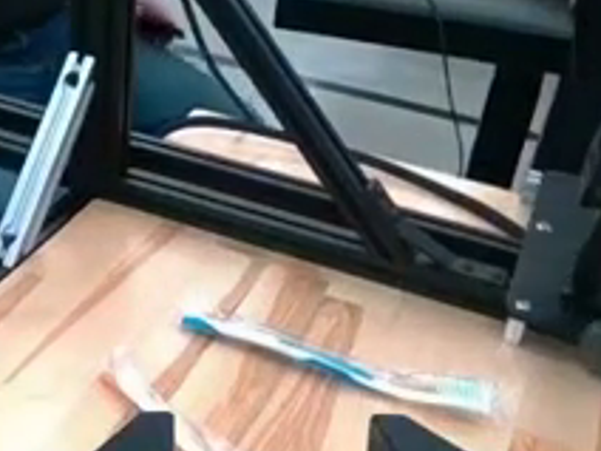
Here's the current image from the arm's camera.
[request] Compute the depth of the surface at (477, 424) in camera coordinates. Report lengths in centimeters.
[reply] 52.0cm
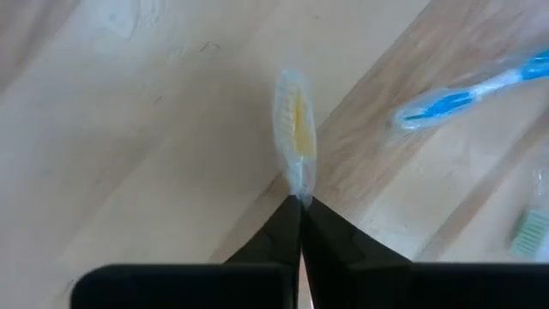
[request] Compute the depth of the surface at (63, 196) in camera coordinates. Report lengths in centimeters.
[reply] 9.6cm
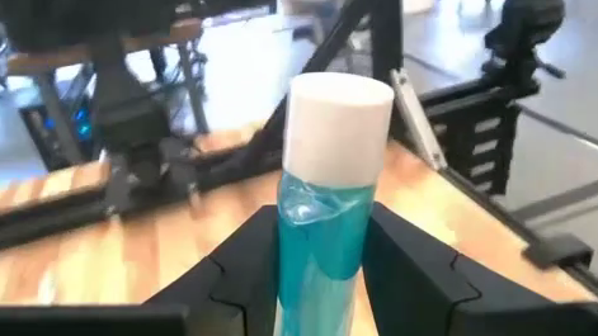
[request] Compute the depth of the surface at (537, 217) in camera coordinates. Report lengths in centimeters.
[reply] 165.0cm
